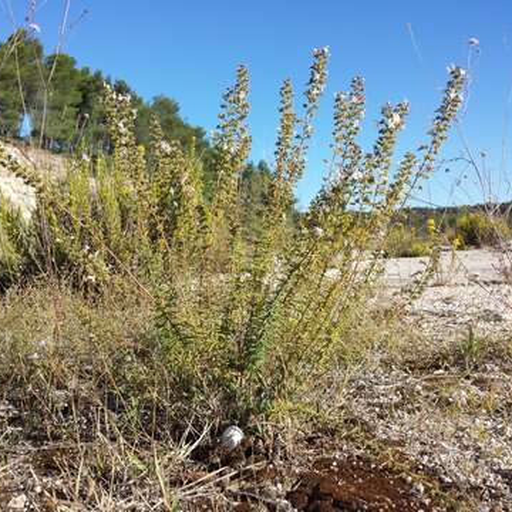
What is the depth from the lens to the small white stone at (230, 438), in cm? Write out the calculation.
Edge pixels: (219, 437), (244, 437)
Physical size across the line of sight ≈ 7.0 cm
Size in the image = 244 − 219 = 25 px
Focal length ≈ 570 px
Depth = focal length × physical size / size in the image = 570 × 7.0 / 25 = 159.6 cm
